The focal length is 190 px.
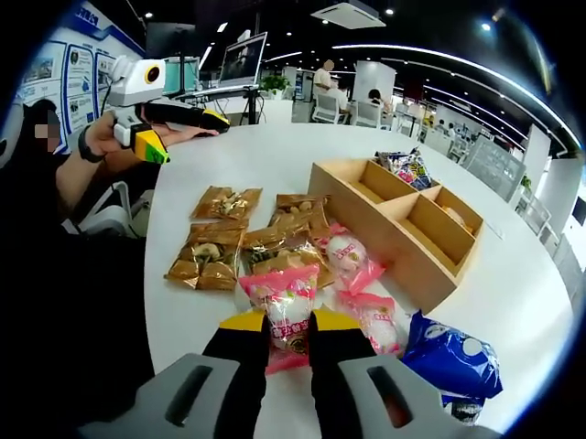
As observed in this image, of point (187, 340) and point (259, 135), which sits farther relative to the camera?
point (259, 135)

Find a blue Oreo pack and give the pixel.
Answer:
[450, 357]

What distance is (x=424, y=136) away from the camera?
12.090 feet

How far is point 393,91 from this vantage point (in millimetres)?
3621

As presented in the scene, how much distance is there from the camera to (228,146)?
0.396m

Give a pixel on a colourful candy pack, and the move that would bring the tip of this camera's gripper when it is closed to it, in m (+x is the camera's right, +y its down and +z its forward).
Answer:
(409,166), offset (0.169, -0.140, 0.111)

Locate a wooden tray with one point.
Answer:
[403,229]

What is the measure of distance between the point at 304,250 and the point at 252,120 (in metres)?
0.882

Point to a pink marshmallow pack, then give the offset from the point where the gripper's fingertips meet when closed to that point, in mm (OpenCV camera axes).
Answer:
[286,311], offset (-13, -6, -28)

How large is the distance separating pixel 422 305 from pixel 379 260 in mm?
61

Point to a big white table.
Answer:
(513, 283)

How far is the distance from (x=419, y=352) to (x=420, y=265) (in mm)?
71

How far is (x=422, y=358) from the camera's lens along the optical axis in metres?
0.071

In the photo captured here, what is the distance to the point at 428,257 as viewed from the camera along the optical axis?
0.388 feet

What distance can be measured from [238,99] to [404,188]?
1822 mm

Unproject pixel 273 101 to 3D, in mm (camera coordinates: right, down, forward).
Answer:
(-161, -1245, 1693)

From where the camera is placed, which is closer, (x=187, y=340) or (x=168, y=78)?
(x=187, y=340)

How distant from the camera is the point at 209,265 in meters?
0.142

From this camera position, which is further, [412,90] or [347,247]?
[412,90]

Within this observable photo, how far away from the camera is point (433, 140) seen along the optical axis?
357.8cm

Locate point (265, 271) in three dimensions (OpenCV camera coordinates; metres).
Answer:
(-0.017, 0.035, 0.138)

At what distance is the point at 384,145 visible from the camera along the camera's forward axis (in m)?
0.552
